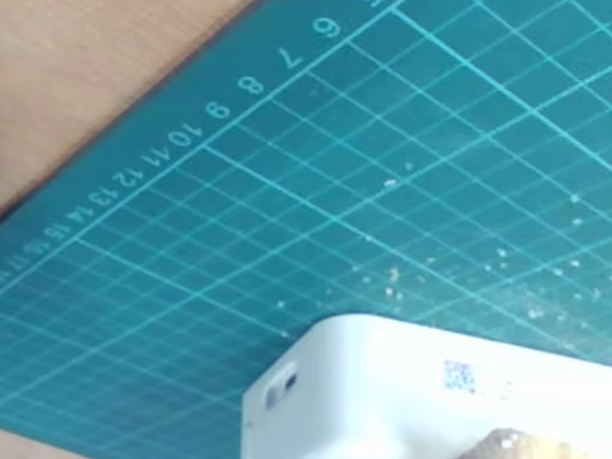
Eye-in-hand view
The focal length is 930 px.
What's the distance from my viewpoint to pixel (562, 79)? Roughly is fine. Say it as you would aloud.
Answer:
Twenty-eight centimetres.
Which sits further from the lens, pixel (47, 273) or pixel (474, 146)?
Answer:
Pixel (47, 273).
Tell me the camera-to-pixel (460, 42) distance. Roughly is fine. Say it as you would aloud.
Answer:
Twenty-seven centimetres.
